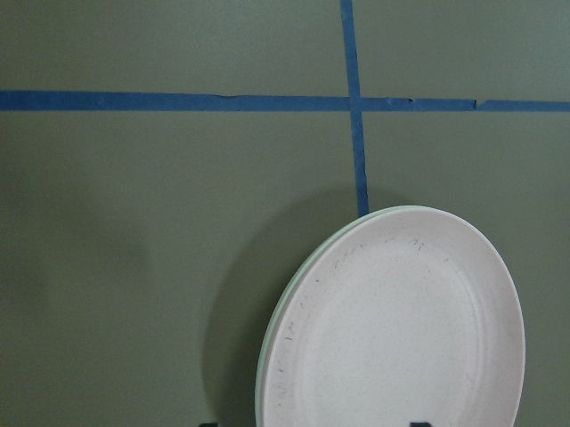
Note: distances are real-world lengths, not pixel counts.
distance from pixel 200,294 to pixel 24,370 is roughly 9.5 cm
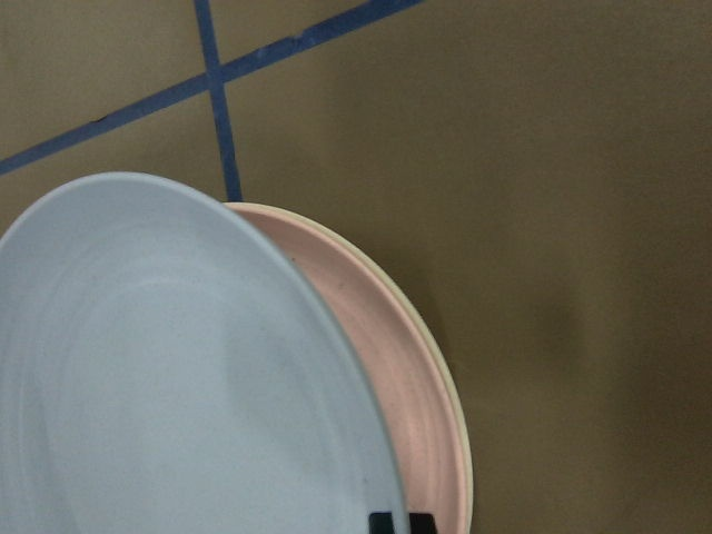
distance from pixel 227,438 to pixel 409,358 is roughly 7.6 cm
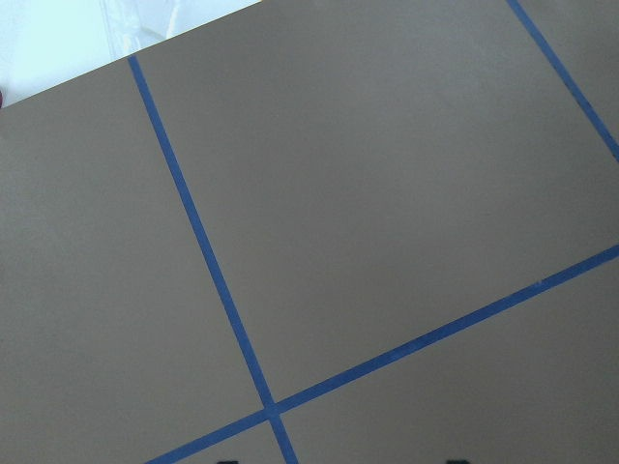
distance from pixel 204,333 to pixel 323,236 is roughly 14.4 cm
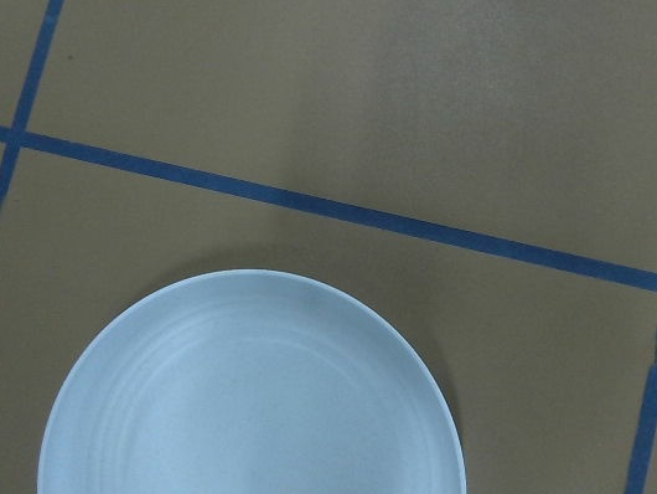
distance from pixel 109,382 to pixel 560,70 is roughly 31.5 cm
